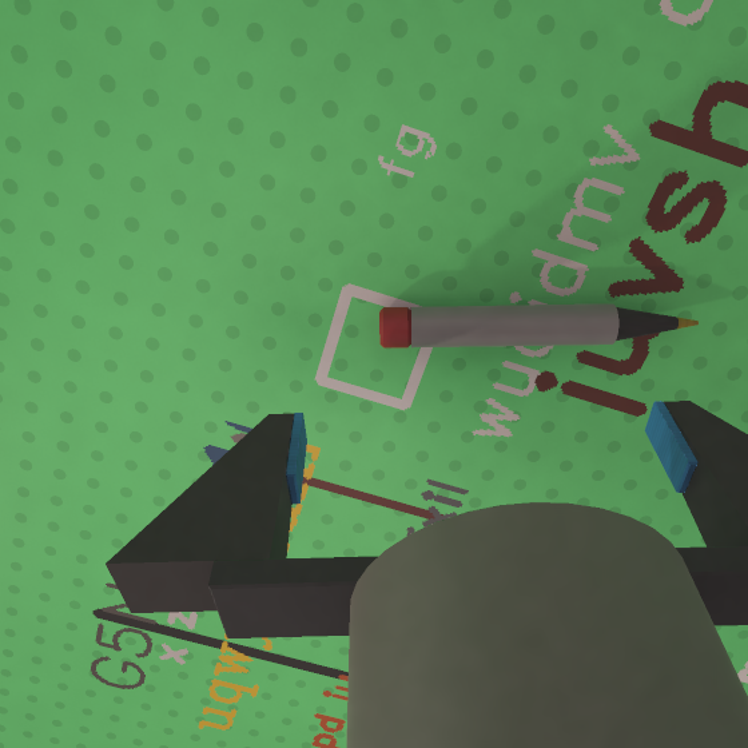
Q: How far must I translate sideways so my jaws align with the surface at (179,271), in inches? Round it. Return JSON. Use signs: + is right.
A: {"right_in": -3}
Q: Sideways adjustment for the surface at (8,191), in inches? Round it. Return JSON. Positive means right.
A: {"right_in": -5}
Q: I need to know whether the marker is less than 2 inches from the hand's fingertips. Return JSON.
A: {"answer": true}
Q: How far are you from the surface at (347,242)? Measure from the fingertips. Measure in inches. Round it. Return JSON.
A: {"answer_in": 2}
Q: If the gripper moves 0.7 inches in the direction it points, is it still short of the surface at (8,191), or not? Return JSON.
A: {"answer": true}
